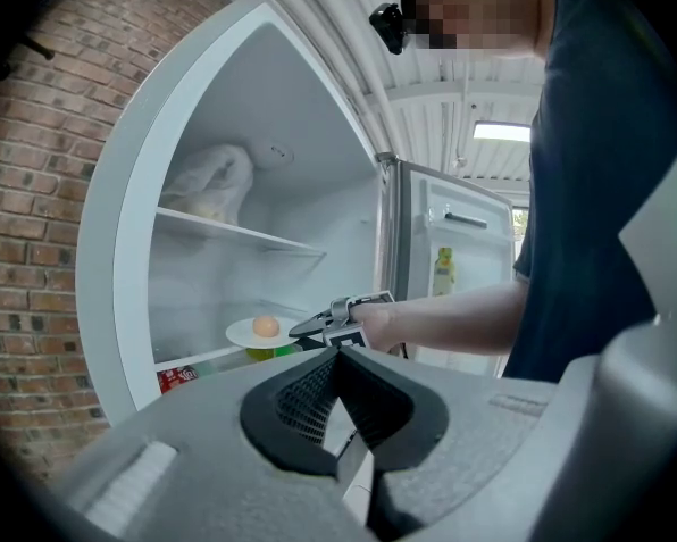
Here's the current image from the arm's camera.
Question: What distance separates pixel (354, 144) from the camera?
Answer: Approx. 12.4 in

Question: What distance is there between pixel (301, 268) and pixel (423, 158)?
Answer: Approx. 106.1 in

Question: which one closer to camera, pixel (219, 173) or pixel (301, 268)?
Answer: Pixel (219, 173)

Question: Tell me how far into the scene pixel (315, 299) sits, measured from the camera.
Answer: Approx. 20.0 in

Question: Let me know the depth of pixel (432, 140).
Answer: Approx. 67.5 in

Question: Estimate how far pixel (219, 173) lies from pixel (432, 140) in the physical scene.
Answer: Approx. 100.1 in

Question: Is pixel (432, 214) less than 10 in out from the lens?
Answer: No

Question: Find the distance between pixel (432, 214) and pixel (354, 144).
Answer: Approx. 9.6 in

